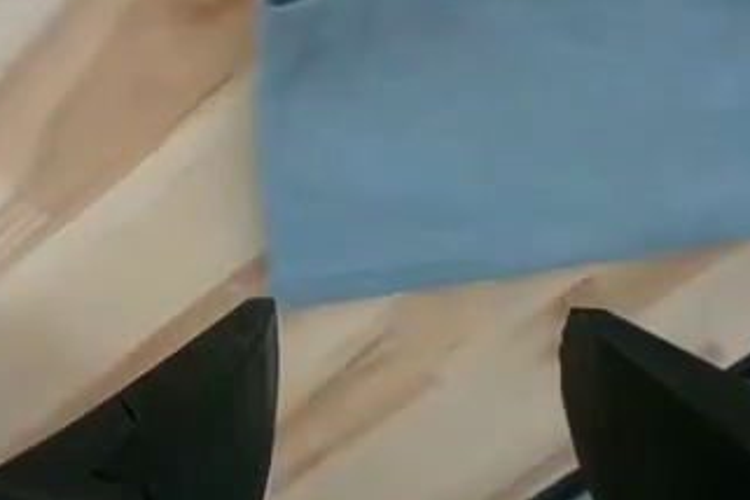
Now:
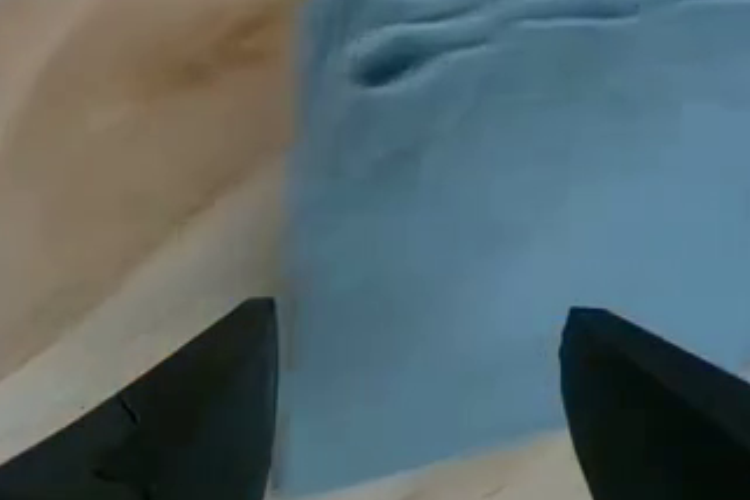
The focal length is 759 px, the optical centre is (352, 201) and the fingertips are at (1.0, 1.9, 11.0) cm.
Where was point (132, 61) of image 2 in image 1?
[169, 3]
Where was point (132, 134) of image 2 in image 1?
[171, 48]
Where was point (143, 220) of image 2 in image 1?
[179, 99]
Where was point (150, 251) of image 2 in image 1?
[183, 118]
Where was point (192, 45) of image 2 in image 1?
out of view
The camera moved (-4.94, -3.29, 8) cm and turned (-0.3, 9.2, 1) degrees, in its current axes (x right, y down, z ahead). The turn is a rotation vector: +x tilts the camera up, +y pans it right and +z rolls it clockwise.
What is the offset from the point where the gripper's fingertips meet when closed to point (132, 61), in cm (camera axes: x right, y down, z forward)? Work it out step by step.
In image 1: (169, 3)
Lens distortion: small
Without the rotation = (169, 3) rotated by (0.3, -9.2, -1) degrees = (30, -8)
Shift in x = 30 - 132 = -102 px
Pixels from centre = 30 - 352 = -322 px
Depth = (focal length * move right - pixels from centre * move ahead) / shift = (759 * (-4.94) - (-322) * 8) / (-102) = (-3749.46 - (-2576)) / (-102) = -1173.46 / (-102) = 11.5 cm
Right of the camera = (x - centre x) * depth / focal length = (132 - 352) * 11.5 / 759 = -3.3 cm
Down from the camera = (y - centre y) * depth / focal length = (61 - 201) * 11.5 / 759 = -2.1 cm
From the fingertips = (right, down, depth) - fingertips = (-3.3, -2.1, 11.5) - (1.0, 1.9, 11.0) = (-4.3, -4.0, 0.5) cm
Would the fingertips close on that exact spot? no
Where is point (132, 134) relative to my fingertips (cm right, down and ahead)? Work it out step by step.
In image 1: (171, 48)
Lens distortion: small
Without the rotation = (171, 48) rotated by (0.3, -9.2, -1) degrees = (33, 40)
Shift in x = 33 - 132 = -99 px
Pixels from centre = 33 - 352 = -319 px
Depth = (focal length * move right - pixels from centre * move ahead) / shift = (759 * (-4.94) - (-319) * 8) / (-99) = (-3749.46 - (-2552)) / (-99) = -1197.46 / (-99) = 12.1 cm
Right of the camera = (x - centre x) * depth / focal length = (132 - 352) * 12.1 / 759 = -3.5 cm
Down from the camera = (y - centre y) * depth / focal length = (134 - 201) * 12.1 / 759 = -1.1 cm
From the fingertips = (right, down, depth) - fingertips = (-3.5, -1.1, 12.1) - (1.0, 1.9, 11.0) = (-4.5, -3.0, 1.1) cm
Would the fingertips close on that exact spot? no
